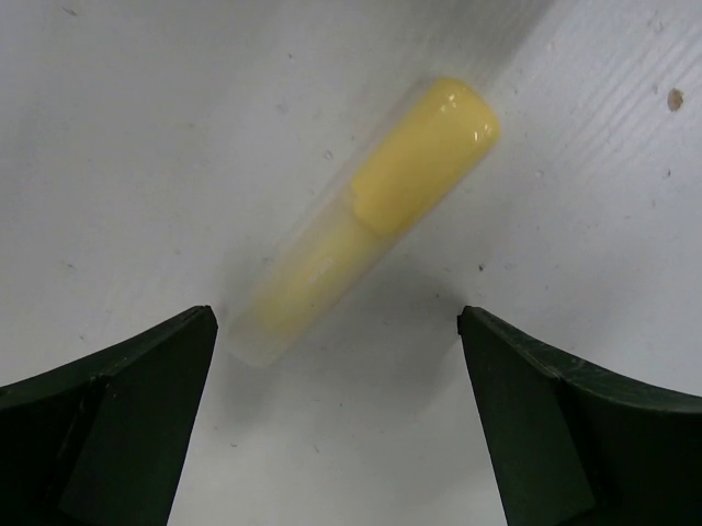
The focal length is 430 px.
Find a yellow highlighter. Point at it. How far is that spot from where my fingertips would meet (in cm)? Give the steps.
Where the fingertips would meet: at (337, 315), depth ≈ 14.9 cm
Yellow highlighter: at (450, 130), depth ≈ 11.3 cm
Forward = object depth - fingertip depth = 11.3 - 14.9 = -3.6 cm
Right of the fingertips ≈ 3.1 cm
Down from the fingertips ≈ -5.3 cm
Total distance = √(forward² + right² + down²) = √((-3.6)² + 3.1² + (-5.3)²) = 7.1 cm
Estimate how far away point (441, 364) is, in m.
0.162
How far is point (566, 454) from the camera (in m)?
0.079
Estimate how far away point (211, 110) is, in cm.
13.1
